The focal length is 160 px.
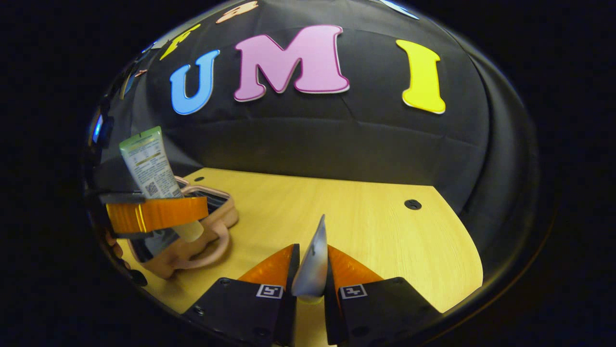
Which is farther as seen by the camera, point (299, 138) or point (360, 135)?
point (299, 138)

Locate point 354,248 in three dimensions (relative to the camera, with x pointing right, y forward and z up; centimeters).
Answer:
(9.0, 26.2, -15.7)

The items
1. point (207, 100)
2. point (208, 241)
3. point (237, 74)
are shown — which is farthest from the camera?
point (207, 100)

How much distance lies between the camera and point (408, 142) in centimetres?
38.9

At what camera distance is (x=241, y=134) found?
0.50 m

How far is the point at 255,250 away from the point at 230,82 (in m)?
0.57

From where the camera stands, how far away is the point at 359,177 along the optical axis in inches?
20.17

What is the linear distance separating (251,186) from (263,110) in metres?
0.30

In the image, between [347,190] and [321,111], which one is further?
[347,190]

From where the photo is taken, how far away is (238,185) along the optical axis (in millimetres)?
540

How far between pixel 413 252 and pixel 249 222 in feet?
1.26

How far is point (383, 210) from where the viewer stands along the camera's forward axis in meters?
0.36

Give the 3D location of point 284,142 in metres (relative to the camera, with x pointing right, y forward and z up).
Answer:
(-0.082, 0.492, 0.130)

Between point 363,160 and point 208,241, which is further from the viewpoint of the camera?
point 363,160

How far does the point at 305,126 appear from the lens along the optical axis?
441 mm

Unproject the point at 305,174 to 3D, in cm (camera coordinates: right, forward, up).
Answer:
(-1.1, 55.5, 1.4)

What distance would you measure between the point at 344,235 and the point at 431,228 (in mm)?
229

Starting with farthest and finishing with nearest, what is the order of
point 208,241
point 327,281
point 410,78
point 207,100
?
point 207,100
point 410,78
point 208,241
point 327,281

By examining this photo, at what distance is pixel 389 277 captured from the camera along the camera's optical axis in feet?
0.59

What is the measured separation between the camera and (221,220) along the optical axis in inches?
11.49

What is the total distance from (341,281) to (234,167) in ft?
2.14

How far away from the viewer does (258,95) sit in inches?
15.64

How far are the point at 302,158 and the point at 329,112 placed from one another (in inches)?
7.83
